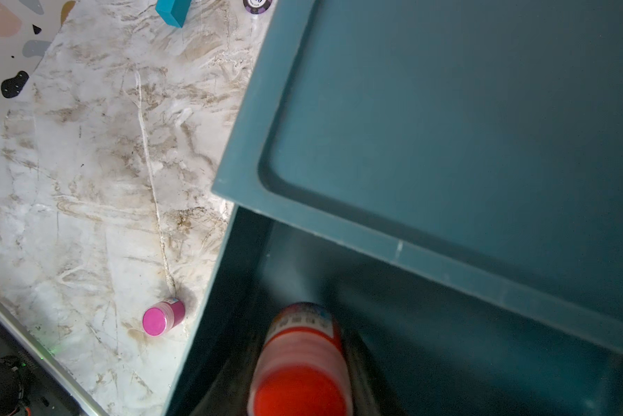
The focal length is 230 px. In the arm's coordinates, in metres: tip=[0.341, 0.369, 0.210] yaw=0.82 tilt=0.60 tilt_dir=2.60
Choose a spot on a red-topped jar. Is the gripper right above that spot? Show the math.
Red-topped jar: at (298, 392)
Spot straight below the gripper: (303, 342)
Offset right in the image ~ 0.003 m
Offset up in the image ~ 0.000 m
Image right, in the arm's axes = (cos(yaw), sin(yaw)) = (cos(0.82), sin(0.82)) = (0.682, 0.731)
Image up, in the arm's axes = (-sin(yaw), cos(yaw)) = (-0.731, 0.682)
Move = offset right * image right + offset up * image up = 0.003 * (0.682, 0.731) + 0.000 * (-0.731, 0.682) = (0.002, 0.002) m
Target = tip + move = (0.341, 0.369) + (0.002, 0.002) = (0.343, 0.371) m
Distance to move = sqrt(0.002**2 + 0.002**2) = 0.003 m
Lined up (within 0.02 m)? 0.003 < 0.02, so yes
